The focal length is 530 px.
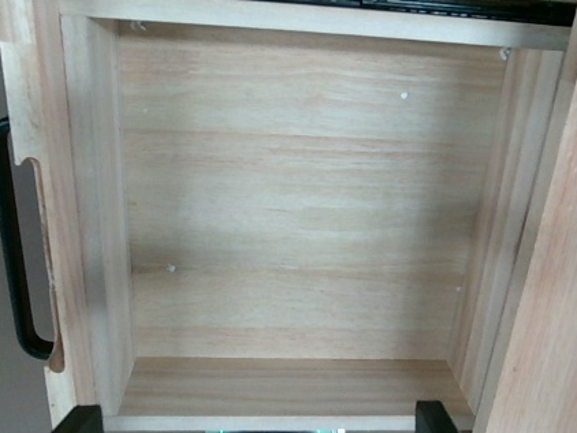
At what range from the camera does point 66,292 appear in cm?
30.0

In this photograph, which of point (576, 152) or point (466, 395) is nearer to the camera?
point (576, 152)

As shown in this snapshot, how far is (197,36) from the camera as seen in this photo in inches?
13.42

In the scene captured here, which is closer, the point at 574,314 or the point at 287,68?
the point at 574,314

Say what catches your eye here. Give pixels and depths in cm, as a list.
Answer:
- drawer (291, 196): 38.9 cm

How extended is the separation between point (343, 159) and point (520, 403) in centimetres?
19.5

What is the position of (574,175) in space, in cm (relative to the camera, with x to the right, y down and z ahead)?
(14.4, -2.1, 26.4)

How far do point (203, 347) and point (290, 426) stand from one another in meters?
0.097

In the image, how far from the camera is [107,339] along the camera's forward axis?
0.356 m

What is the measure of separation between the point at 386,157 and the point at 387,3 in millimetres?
114

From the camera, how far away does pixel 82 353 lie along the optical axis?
0.328 m

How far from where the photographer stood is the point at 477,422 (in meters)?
0.342

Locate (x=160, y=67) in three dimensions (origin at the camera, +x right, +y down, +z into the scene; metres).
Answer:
(-0.083, -0.097, 0.347)

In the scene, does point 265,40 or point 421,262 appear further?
point 421,262

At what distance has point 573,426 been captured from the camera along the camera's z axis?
332mm

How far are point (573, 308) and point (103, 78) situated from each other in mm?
301

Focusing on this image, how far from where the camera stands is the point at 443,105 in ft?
1.208

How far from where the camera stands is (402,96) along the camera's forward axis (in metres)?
0.364
